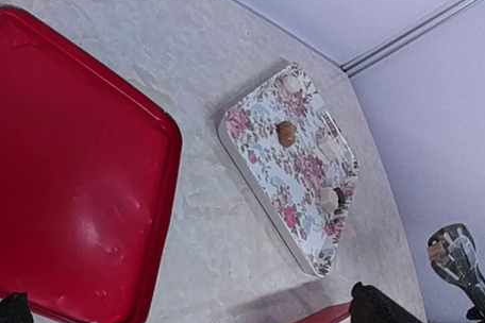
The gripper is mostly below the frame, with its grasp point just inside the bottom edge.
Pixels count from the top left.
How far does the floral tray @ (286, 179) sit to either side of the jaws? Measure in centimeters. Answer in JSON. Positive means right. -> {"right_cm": 11.6}
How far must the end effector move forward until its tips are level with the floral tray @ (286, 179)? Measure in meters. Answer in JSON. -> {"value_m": 0.293}
